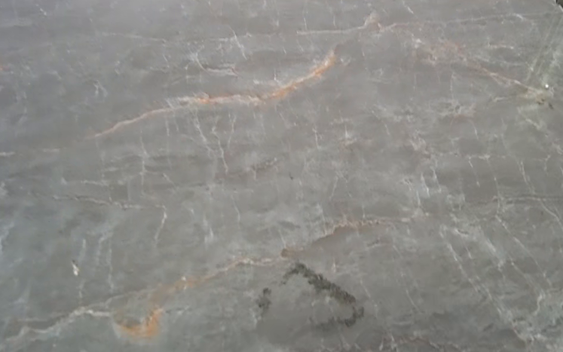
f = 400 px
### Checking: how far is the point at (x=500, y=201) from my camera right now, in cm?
roughly 21.1 centimetres

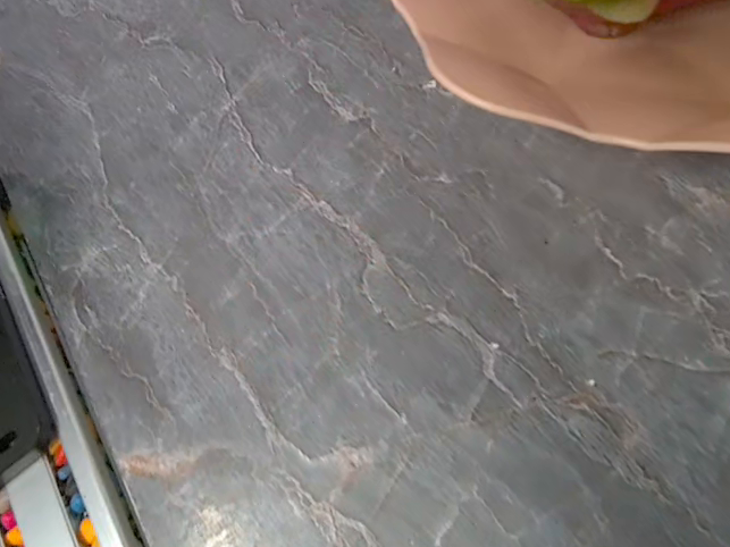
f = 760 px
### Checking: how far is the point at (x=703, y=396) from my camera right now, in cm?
roughly 26.6 centimetres

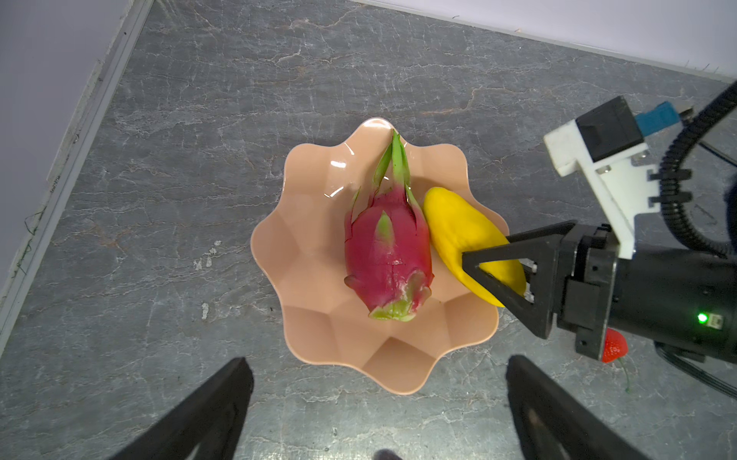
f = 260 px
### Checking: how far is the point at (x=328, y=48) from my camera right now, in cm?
roughly 39.7 centimetres

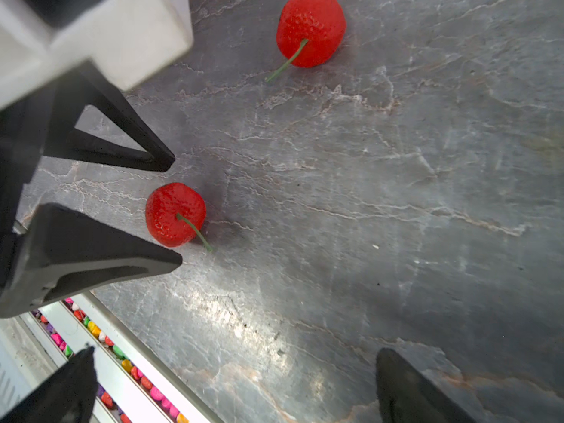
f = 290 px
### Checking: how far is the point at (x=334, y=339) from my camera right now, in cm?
roughly 16.1 centimetres

